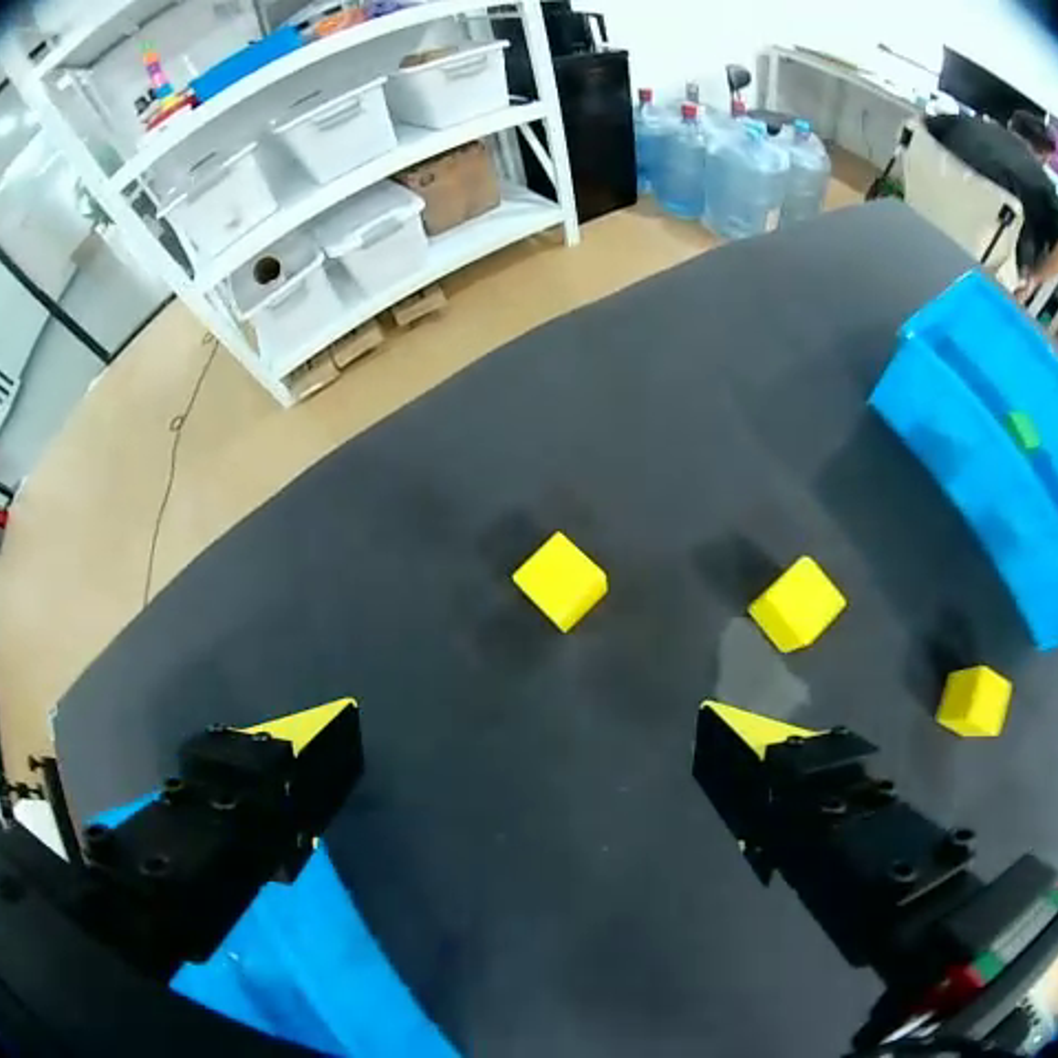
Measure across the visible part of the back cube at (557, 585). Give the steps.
Physical size ~ 3.2 cm
Edge pixels: (536, 607), (588, 555)
Size in pixels = sqrt((588 - 536)**2 + (607 - 555)**2) = 74 px
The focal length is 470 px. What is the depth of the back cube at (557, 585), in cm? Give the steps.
Distance from the camera = focal length * physical size / size in pixels = 470 * 3.2 / 74 = 20.3 cm
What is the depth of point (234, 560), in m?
0.270
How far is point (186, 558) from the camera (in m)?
1.197
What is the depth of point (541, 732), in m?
0.207
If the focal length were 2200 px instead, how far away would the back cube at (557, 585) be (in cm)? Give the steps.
Distance from the camera = focal length * physical size / size in pixels = 2200 * 3.2 / 74 = 95.1 cm
